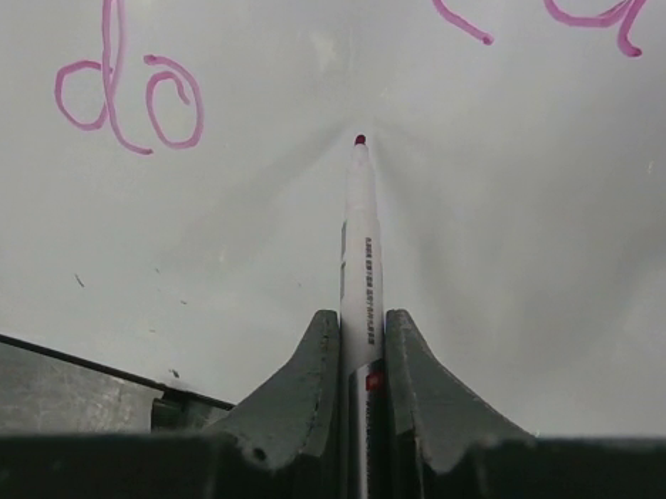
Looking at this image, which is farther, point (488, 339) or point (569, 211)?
point (488, 339)

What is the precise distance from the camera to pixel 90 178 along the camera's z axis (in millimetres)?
235

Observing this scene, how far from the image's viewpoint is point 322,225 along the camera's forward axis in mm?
222

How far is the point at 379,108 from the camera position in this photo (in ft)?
0.62

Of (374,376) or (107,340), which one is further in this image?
(107,340)

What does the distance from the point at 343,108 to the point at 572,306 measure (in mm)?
108

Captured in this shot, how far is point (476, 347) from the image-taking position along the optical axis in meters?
0.24

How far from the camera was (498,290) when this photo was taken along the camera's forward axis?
221 mm

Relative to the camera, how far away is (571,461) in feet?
0.11

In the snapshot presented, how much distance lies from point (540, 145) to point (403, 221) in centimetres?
5.3

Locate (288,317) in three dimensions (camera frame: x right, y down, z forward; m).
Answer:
(-0.018, 0.028, 0.256)

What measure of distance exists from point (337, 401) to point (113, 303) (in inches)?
7.77

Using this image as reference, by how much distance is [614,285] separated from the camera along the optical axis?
0.21 meters

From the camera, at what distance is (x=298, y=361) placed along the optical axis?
0.11m

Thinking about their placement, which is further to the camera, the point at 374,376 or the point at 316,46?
the point at 316,46

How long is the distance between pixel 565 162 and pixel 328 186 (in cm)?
7.8

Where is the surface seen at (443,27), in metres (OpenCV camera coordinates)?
(0.031, -0.062, 0.169)
